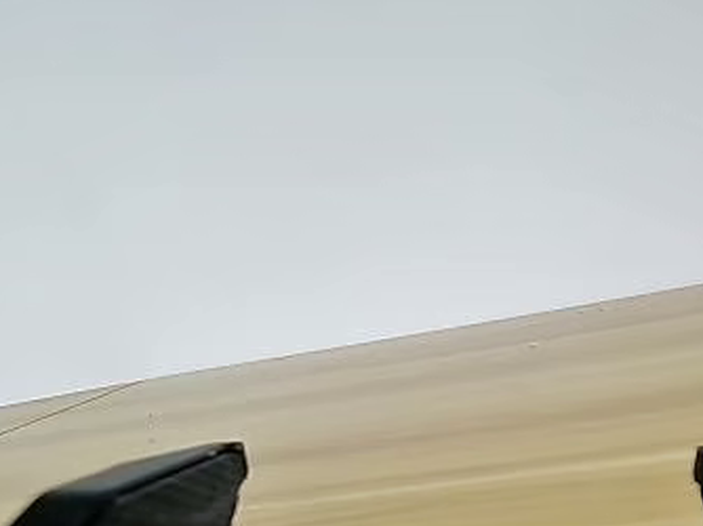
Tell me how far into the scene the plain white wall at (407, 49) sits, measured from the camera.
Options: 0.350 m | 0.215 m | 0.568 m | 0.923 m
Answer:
0.568 m
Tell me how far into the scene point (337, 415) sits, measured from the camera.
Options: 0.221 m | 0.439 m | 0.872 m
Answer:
0.439 m
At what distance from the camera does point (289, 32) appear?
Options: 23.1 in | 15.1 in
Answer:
23.1 in
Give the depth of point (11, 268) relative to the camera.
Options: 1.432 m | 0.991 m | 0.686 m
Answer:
0.686 m
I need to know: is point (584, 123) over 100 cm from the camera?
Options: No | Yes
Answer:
No
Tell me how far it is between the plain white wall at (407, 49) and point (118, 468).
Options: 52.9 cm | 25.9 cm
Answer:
52.9 cm
